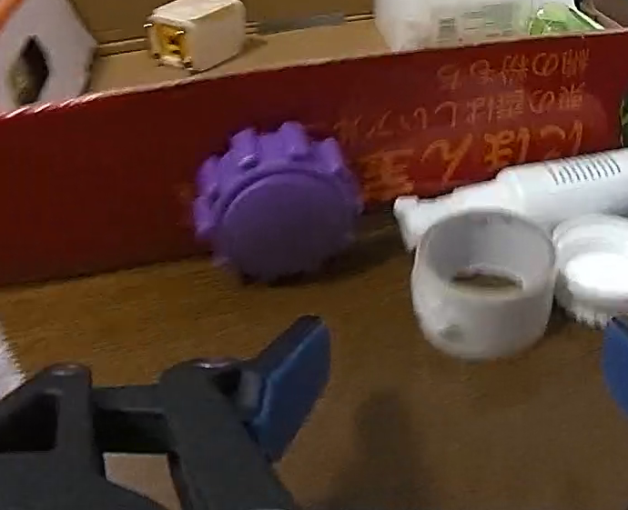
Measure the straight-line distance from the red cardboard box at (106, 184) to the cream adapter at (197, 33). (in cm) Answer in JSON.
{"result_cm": 17.3}
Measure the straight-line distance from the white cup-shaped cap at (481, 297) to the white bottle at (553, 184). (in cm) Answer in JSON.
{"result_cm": 6.3}
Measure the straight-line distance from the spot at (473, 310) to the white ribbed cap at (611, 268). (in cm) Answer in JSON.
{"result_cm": 5.1}
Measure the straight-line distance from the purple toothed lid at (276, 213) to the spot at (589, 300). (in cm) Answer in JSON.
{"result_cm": 10.0}
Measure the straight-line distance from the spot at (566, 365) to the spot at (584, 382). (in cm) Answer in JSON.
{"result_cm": 0.8}
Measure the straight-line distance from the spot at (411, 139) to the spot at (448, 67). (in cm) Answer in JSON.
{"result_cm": 2.9}
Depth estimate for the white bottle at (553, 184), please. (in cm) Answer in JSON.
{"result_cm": 22.1}
